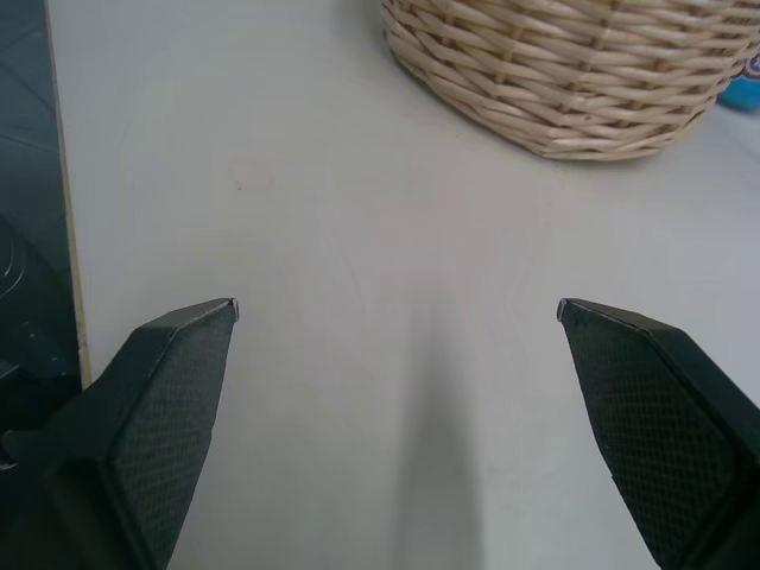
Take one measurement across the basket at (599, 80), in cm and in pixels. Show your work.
Physical size ≈ 15.0 cm
Opposite edges: (419, 80), (730, 80)
Size in the image = 730 − 419 = 311 px
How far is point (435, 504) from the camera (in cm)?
11.8
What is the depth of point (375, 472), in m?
0.120
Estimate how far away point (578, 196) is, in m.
0.213
